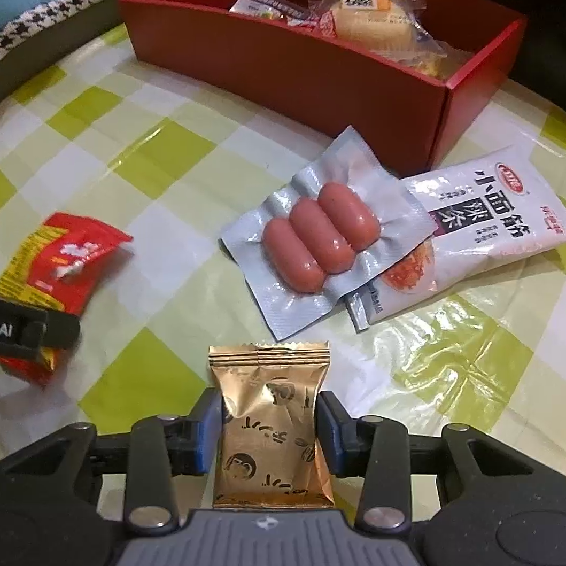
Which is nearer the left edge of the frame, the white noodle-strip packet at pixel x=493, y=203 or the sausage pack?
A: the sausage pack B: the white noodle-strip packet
A
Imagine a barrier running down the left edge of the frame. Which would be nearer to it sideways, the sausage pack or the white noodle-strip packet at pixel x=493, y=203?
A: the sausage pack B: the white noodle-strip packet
A
